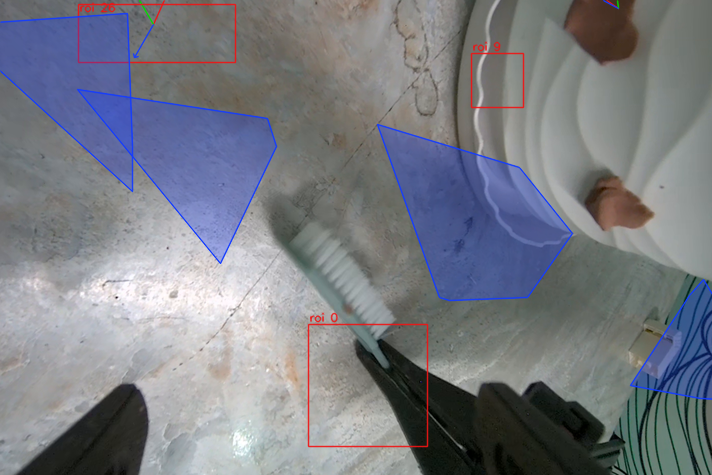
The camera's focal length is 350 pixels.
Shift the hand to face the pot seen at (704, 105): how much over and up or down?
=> right 128 millimeters, then up 64 millimeters
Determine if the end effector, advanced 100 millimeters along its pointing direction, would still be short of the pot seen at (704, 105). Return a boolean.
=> false
